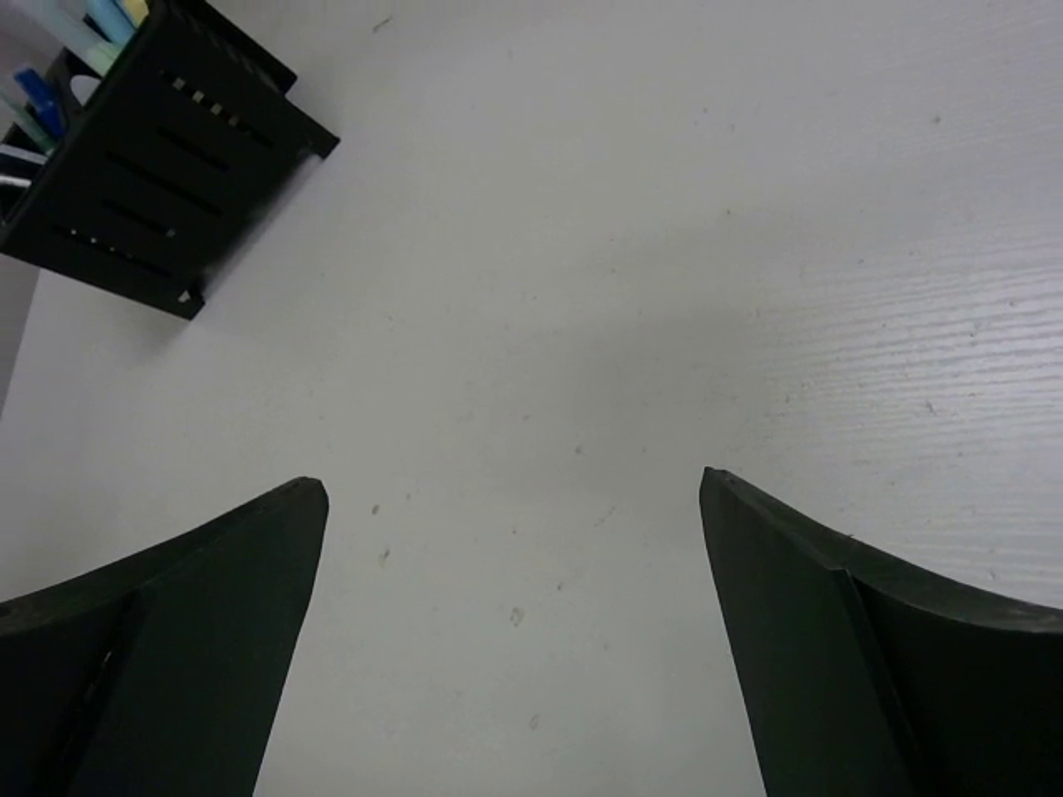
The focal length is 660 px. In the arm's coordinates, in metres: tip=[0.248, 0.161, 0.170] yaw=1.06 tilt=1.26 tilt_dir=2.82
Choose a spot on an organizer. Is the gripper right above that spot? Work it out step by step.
Organizer: at (186, 140)
Going straight down, the gripper lands at: (709, 550)
Offset right in the picture ≈ -0.280 m
Offset up in the picture ≈ 0.265 m
Picture right, in the arm's axes = (cos(yaw), sin(yaw)) = (cos(1.06), sin(1.06)) = (0.489, 0.872)
Picture up, in the arm's axes = (-sin(yaw), cos(yaw)) = (-0.872, 0.489)
Move = offset right * picture right + offset up * picture up = -0.280 * (0.489, 0.872) + 0.265 * (-0.872, 0.489) = (-0.368, -0.115) m
Target = tip + move = (0.248, 0.161) + (-0.368, -0.115) = (-0.120, 0.046) m
Length of the move = sqrt((-0.368)^2 + (-0.115)^2) = 0.386 m
Lined up (within 0.02 m)? 0.386 >= 0.02, so no
